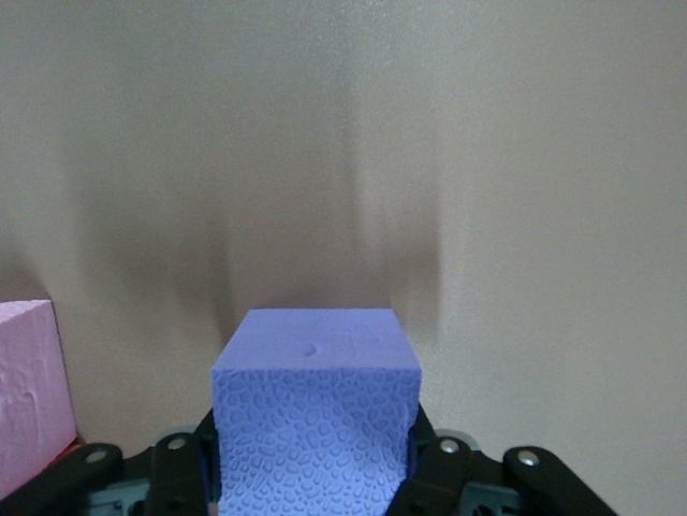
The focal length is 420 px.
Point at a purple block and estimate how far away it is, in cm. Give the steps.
Location: (316, 387)
Edges: (214, 412), (415, 412)
Size in the image = 415 − 214 = 201 px
True size ≈ 5.8 cm
Depth = focal length × true size ÷ size in the image = 420 × 5.8 ÷ 201 = 12.1 cm
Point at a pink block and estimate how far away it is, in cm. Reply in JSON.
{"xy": [37, 414], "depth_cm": 16.0}
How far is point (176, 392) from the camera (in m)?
0.179
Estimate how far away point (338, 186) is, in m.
0.166
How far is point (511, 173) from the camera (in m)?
0.167
